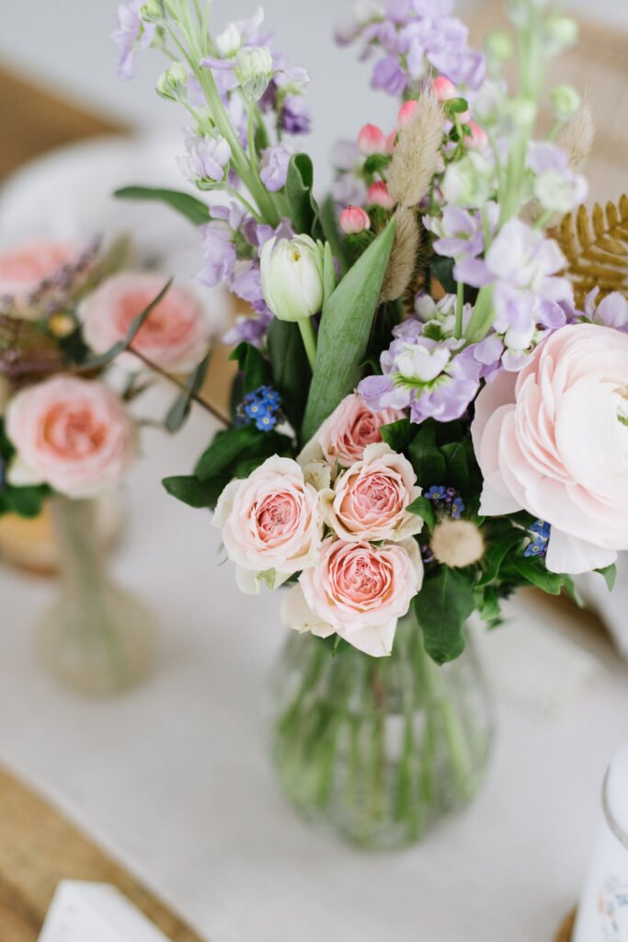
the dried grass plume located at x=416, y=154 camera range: 45.2 centimeters
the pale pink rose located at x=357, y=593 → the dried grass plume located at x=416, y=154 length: 14.8 centimeters
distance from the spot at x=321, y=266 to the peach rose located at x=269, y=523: 9.0 centimeters
